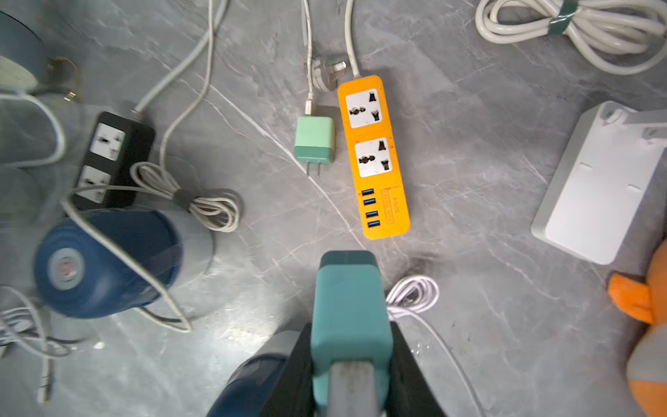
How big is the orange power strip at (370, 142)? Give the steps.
True size ≈ 16.1 cm
Opposite edges: (359, 78), (388, 236)
Size in pixels = √((388 - 359)² + (236 - 78)²) = 161 px
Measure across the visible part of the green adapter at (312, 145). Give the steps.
True size ≈ 4.5 cm
Opposite edges: (294, 144), (334, 147)
Size in pixels = √((334 - 294)² + (147 - 144)²) = 40 px
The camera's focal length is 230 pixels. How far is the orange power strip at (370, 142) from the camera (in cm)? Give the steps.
Depth = focal length × true size / size in pixels = 230 × 16.1 / 161 = 23.0 cm
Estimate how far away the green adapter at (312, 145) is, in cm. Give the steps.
Depth = focal length × true size / size in pixels = 230 × 4.5 / 40 = 25.9 cm
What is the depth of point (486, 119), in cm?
26.5
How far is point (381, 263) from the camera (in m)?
0.269
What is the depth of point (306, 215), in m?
0.282
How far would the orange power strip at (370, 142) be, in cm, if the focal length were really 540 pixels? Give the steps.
Depth = focal length × true size / size in pixels = 540 × 16.1 / 161 = 54.0 cm
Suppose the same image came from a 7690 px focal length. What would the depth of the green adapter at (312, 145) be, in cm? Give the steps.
Depth = focal length × true size / size in pixels = 7690 × 4.5 / 40 = 865.1 cm
